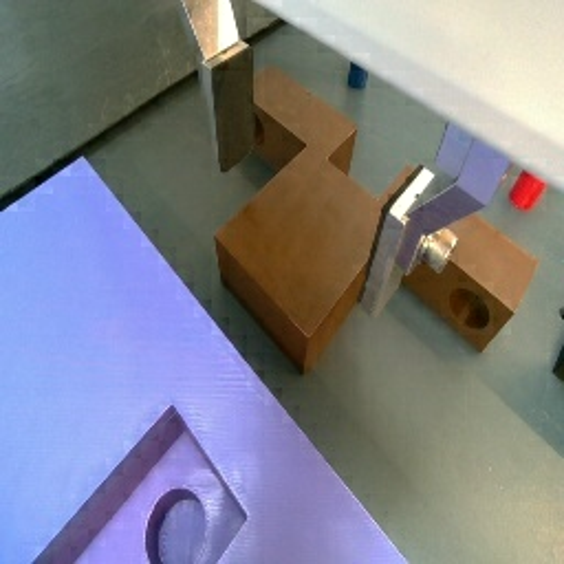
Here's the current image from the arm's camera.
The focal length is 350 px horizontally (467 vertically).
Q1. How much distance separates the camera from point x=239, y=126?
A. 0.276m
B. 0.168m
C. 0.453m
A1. B

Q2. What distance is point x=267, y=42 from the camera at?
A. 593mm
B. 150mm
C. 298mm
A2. C

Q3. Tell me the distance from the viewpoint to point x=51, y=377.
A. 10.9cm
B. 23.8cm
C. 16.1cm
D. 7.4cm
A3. A

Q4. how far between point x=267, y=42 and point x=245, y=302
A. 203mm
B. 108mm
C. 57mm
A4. A

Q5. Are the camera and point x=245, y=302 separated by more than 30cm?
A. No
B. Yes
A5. A

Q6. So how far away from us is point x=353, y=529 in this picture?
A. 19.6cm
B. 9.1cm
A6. B

